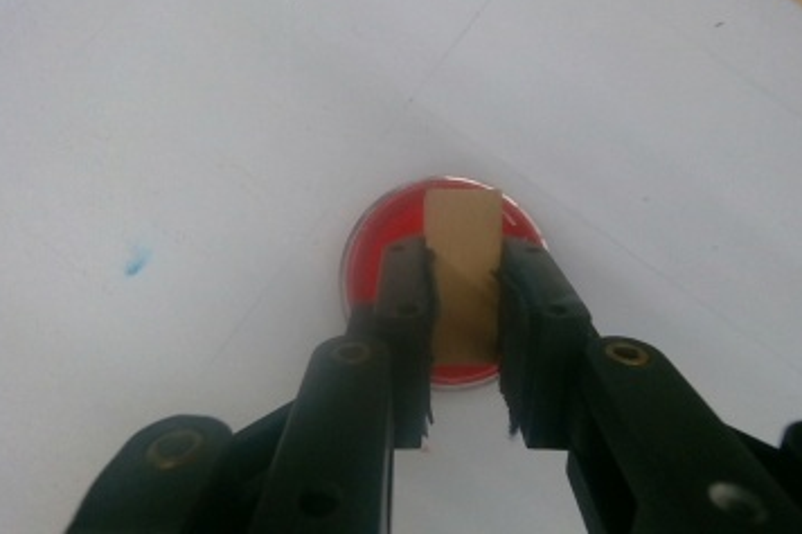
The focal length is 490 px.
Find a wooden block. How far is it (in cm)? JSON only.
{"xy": [462, 212], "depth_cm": 9.4}
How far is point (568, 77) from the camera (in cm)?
21.6
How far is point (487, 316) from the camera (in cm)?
9.5
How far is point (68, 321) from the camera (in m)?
0.181
